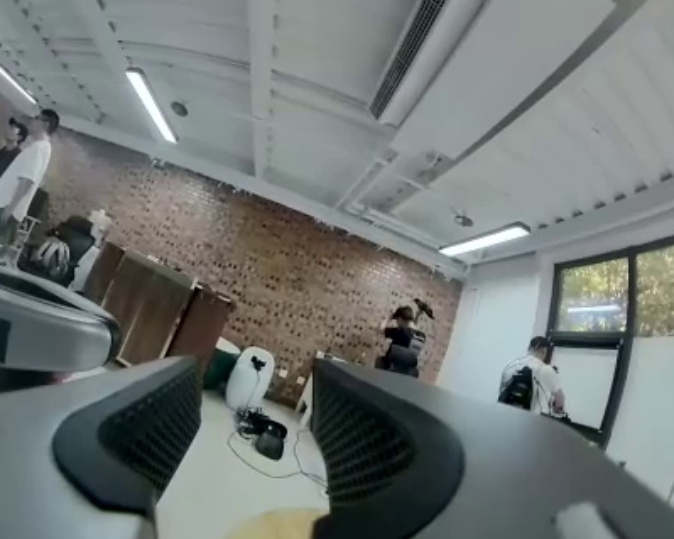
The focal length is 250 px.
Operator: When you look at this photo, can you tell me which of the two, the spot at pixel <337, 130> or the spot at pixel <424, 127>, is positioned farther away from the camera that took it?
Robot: the spot at pixel <337, 130>
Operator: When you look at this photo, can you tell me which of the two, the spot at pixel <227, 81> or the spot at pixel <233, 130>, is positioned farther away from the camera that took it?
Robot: the spot at pixel <233, 130>
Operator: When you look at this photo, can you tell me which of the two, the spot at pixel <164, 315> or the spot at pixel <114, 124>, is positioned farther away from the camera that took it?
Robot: the spot at pixel <114, 124>
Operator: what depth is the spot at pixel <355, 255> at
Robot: about 3.67 metres
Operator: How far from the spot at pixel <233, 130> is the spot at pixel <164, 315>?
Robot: about 2.35 metres
